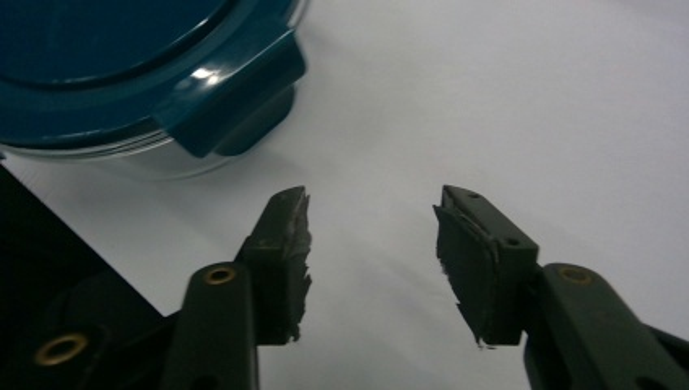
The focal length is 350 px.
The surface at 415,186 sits 16 centimetres from the camera.
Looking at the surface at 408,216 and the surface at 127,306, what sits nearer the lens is the surface at 408,216.
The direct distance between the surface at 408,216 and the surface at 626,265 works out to 9 centimetres.
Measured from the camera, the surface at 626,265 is 14 centimetres away.
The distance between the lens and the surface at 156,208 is 17 centimetres.
